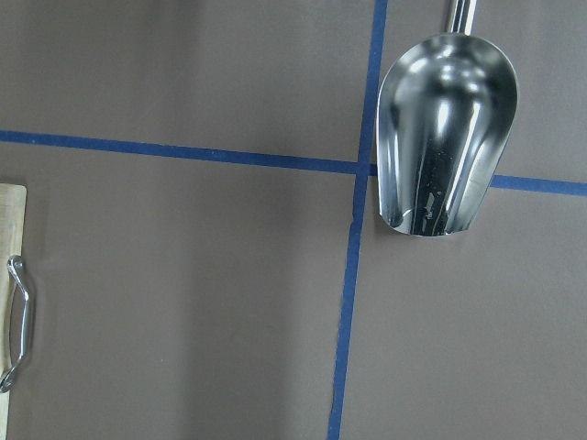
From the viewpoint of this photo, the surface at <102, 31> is 0.37 m away.
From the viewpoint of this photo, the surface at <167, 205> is 0.37 m away.
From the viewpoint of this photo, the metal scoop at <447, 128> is 0.31 m away.
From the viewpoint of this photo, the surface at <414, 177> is 0.32 m away.
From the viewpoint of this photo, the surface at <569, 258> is 0.34 m away.
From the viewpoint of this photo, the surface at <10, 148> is 0.38 m away.
